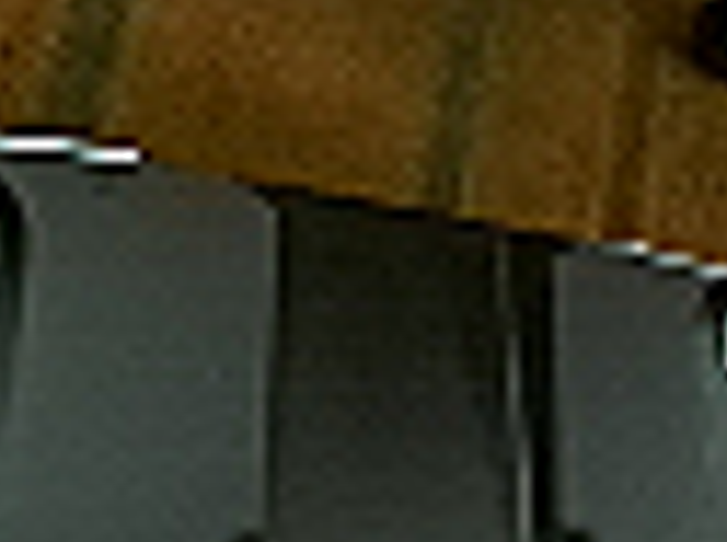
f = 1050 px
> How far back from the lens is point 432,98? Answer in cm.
96.5 centimetres.
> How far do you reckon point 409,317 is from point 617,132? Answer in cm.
50.8 centimetres.
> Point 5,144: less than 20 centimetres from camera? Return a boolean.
False
